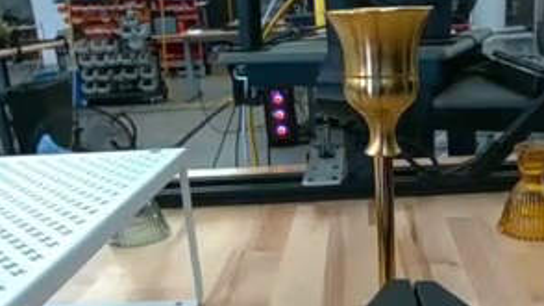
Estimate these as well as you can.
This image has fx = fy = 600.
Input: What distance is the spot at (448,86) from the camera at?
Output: 1.149 m
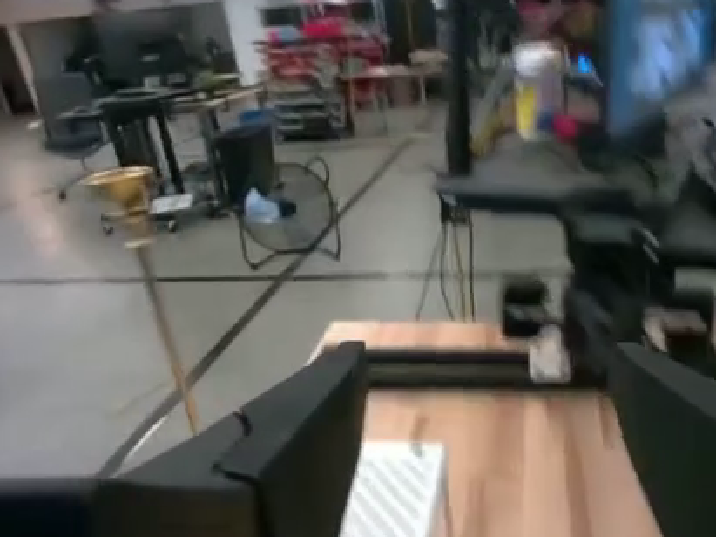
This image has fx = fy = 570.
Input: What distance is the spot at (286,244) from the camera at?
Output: 3.563 m
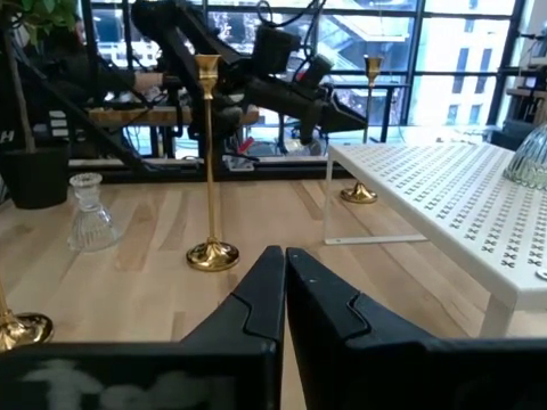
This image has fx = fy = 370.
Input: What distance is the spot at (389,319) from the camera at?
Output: 0.065 m
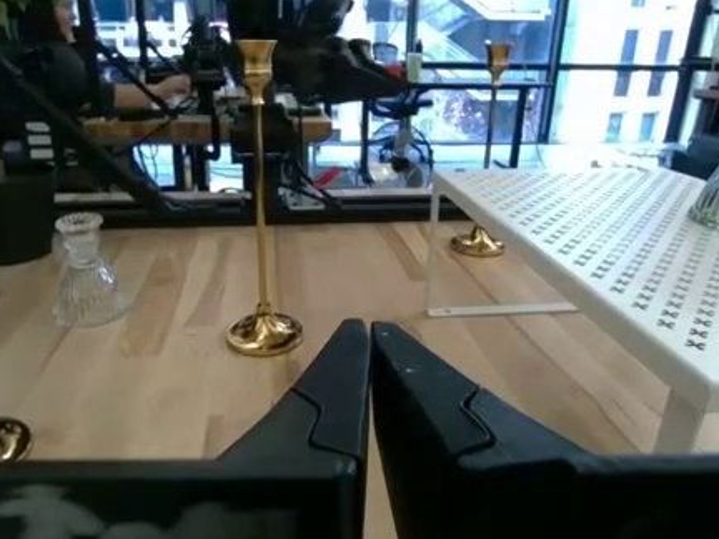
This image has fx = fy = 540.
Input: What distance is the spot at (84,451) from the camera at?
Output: 0.327 m
